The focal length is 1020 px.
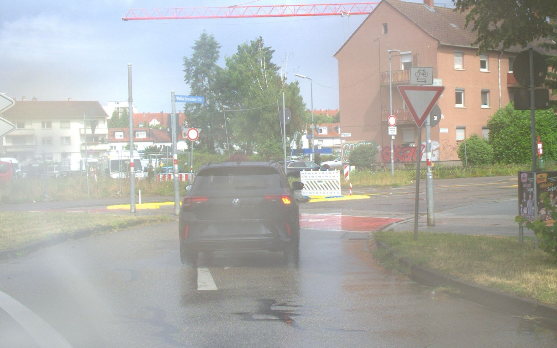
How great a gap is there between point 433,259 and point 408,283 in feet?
2.49

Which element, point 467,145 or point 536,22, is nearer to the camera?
point 536,22

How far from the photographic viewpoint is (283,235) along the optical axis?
46.8 feet

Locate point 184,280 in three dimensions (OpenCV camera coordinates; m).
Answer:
(-1.30, 1.47, 14.14)

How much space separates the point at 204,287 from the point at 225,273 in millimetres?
344

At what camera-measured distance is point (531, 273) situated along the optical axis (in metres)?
12.6

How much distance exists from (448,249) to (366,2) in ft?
15.7

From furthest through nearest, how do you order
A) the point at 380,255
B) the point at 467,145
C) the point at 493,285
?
the point at 467,145
the point at 380,255
the point at 493,285

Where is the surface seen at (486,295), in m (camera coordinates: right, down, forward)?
(2.28, 1.32, 11.15)

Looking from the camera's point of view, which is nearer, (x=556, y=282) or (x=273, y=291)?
(x=556, y=282)

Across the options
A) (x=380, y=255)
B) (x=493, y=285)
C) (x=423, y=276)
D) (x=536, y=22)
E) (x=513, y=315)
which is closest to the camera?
(x=513, y=315)

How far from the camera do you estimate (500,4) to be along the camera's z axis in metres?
16.6

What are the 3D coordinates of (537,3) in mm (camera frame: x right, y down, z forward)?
(3900, -2554, 15284)

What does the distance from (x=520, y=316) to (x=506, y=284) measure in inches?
40.1

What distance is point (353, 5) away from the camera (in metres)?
17.8

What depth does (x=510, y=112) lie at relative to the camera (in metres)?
74.2

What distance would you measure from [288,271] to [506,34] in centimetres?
503

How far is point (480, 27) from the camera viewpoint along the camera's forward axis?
17418 millimetres

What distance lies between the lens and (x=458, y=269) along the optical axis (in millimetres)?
12824

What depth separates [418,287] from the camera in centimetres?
1373

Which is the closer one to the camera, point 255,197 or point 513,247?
point 255,197

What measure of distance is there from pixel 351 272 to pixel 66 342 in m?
6.34

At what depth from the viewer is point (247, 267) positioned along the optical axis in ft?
47.0
